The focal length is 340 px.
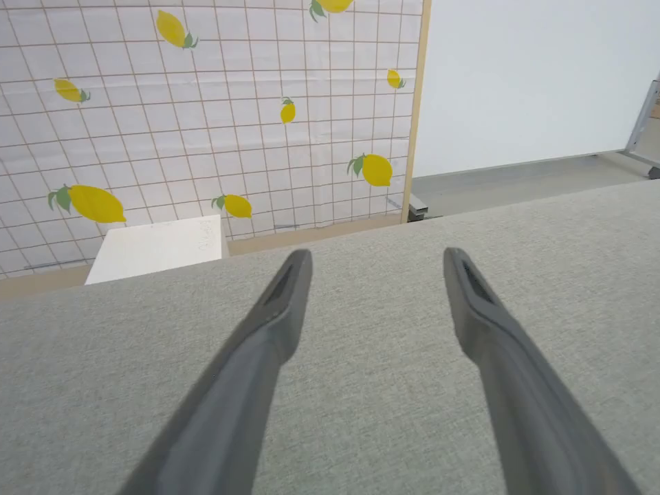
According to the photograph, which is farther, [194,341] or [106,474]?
[194,341]

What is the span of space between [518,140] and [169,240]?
3.663 feet

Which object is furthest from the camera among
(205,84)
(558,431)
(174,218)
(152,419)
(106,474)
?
(174,218)

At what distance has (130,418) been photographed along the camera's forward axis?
0.178 meters

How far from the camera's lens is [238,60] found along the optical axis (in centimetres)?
61.6

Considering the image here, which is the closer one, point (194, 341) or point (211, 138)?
point (194, 341)

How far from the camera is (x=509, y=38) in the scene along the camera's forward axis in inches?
35.17

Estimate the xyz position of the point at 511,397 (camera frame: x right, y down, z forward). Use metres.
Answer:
(0.040, 0.033, 0.071)

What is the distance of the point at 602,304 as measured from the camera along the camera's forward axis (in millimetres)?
222

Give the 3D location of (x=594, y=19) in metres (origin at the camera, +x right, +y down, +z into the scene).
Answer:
(0.821, -0.714, 0.924)

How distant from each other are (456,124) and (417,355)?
38.88 inches

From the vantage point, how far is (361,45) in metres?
0.651

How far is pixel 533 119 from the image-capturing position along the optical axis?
3.526ft

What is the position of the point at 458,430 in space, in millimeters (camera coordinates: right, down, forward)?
(62, 89, 160)

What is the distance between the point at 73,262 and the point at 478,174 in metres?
1.189

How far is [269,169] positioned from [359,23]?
1.121 feet

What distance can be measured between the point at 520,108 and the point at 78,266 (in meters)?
1.294

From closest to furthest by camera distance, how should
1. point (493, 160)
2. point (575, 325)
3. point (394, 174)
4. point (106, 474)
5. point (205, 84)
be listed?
point (106, 474), point (575, 325), point (205, 84), point (394, 174), point (493, 160)

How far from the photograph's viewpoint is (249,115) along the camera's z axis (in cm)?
67.2

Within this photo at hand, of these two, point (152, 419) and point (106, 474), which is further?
point (152, 419)

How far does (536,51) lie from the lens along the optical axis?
3.080 feet

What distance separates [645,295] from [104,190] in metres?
0.824

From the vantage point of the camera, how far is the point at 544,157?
1184 millimetres
